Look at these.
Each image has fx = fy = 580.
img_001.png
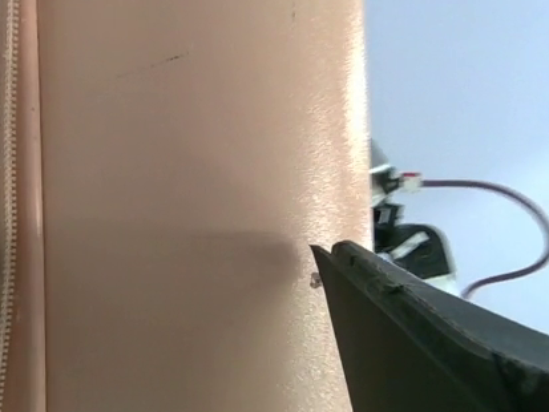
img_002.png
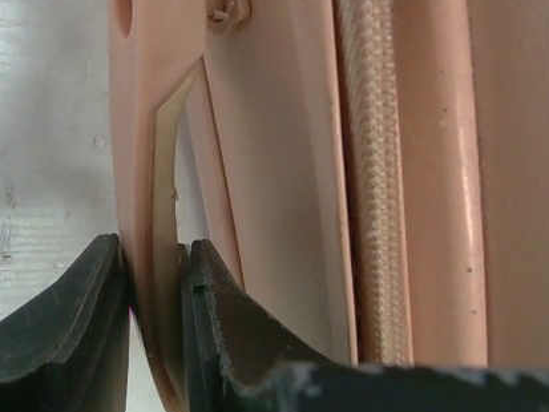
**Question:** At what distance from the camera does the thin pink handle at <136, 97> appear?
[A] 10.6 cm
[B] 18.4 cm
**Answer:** A

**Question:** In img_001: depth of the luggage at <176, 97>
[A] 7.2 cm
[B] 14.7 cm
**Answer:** B

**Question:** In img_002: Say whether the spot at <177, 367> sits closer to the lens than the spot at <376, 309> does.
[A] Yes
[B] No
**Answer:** B

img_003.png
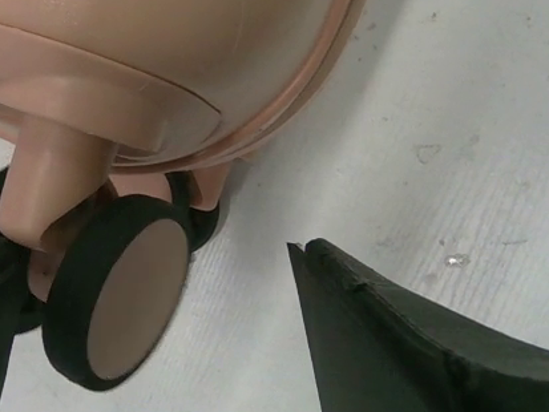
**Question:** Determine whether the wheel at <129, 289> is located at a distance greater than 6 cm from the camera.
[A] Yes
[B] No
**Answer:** A

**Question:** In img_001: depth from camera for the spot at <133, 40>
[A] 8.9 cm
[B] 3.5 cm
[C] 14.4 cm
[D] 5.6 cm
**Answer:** C

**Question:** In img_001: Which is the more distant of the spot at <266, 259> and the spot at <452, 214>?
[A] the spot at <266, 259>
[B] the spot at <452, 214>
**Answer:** B

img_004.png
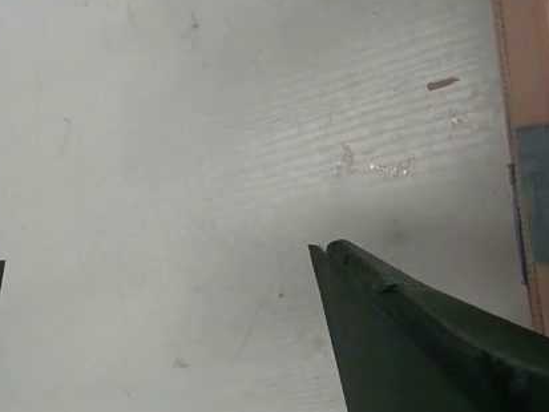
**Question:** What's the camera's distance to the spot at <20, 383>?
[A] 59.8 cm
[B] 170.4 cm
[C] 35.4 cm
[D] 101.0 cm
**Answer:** C

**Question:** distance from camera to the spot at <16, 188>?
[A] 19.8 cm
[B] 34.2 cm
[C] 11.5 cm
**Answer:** B

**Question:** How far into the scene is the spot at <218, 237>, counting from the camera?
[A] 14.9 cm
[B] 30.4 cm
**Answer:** B

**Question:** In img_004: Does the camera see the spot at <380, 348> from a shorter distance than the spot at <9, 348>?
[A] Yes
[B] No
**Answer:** A

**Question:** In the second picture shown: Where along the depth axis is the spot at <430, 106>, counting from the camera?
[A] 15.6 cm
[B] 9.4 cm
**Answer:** B

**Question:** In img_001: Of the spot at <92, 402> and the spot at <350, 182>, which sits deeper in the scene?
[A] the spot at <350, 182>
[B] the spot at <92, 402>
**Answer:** A

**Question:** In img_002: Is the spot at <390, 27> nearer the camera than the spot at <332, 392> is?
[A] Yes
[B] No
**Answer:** B

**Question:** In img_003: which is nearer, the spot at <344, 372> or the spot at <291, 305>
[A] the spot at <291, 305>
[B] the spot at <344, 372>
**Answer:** B

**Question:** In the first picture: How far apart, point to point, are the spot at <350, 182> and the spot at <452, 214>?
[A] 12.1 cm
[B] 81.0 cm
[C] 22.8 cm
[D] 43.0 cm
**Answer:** B

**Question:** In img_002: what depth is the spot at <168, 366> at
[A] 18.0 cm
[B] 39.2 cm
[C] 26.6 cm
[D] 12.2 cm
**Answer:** D

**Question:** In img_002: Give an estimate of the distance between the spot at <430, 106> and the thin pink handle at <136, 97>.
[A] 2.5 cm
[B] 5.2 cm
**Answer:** B

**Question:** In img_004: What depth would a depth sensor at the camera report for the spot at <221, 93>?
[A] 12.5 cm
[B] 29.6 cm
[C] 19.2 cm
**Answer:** B

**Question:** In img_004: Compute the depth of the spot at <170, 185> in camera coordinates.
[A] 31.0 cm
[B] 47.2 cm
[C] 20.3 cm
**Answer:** A

